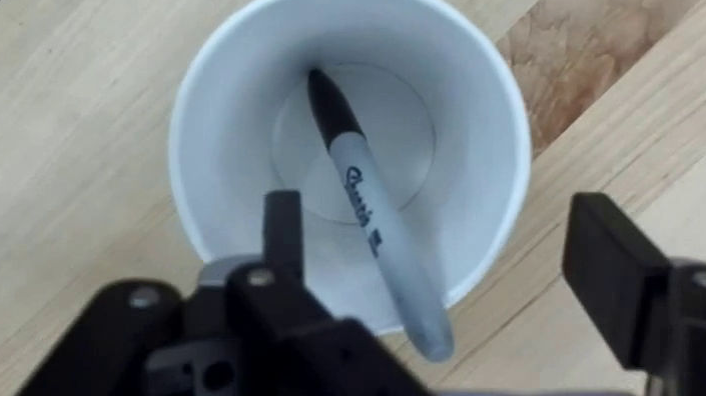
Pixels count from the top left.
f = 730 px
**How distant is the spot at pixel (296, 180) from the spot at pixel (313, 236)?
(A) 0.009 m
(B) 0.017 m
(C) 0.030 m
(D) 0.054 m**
(C) 0.030 m

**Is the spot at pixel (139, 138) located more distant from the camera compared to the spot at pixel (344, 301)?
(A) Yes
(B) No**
(A) Yes

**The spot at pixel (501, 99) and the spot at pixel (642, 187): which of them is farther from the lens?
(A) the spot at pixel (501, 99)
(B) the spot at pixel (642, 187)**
(B) the spot at pixel (642, 187)

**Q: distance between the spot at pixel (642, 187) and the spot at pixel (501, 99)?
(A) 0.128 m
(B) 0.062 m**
(A) 0.128 m

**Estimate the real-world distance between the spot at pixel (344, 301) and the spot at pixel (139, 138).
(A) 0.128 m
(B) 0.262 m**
(A) 0.128 m

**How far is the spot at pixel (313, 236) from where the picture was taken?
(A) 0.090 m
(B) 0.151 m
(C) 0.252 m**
(C) 0.252 m

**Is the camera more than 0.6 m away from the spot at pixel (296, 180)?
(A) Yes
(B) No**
(B) No

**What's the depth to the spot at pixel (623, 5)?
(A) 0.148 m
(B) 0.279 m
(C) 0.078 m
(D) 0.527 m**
(B) 0.279 m

